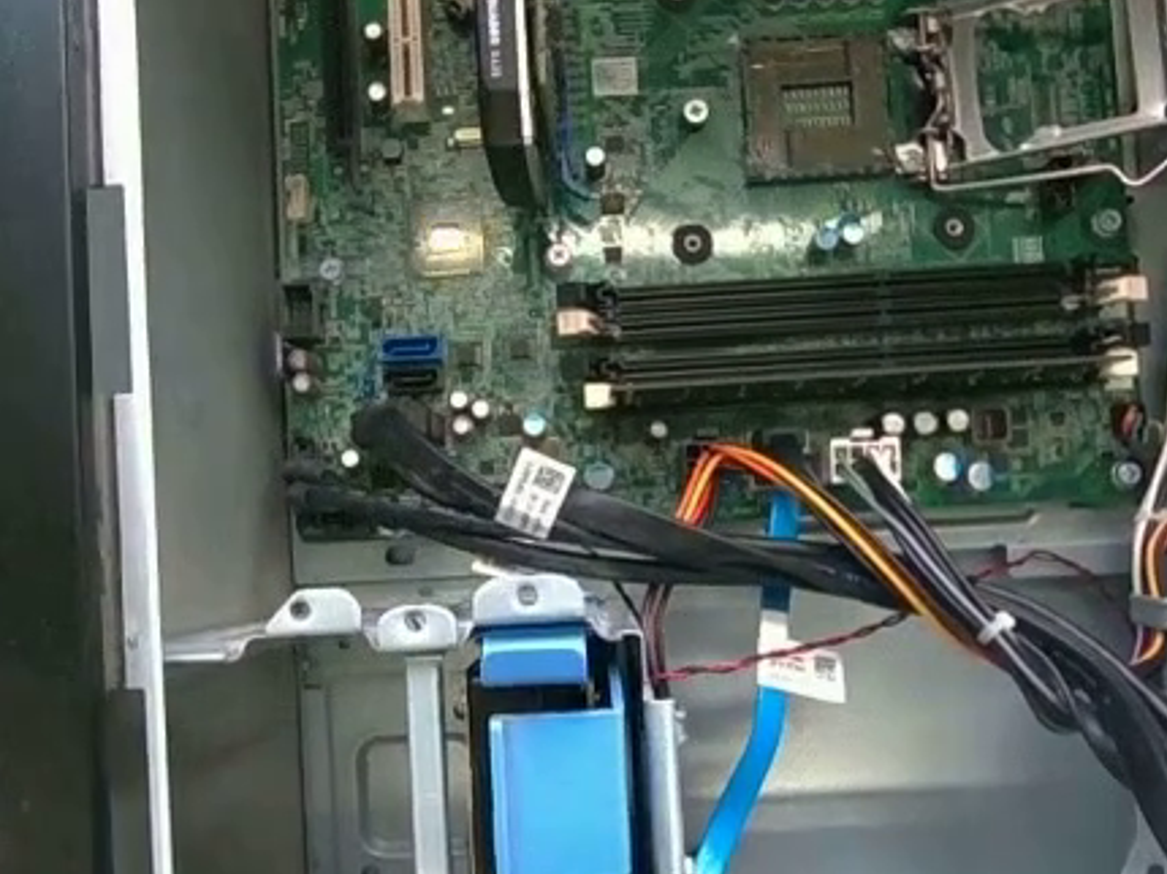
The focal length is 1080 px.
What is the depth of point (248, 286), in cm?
28.6
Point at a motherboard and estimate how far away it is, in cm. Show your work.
Location: (772, 101)
Opposite edges: (280, 184), (1124, 184)
Apparent size = 1124 − 280 = 844 px
True size ≈ 24.0 cm
Distance = focal length × true size / apparent size = 1080 × 24.0 / 844 = 30.7 cm
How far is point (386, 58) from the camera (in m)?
0.308
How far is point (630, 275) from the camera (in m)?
0.310
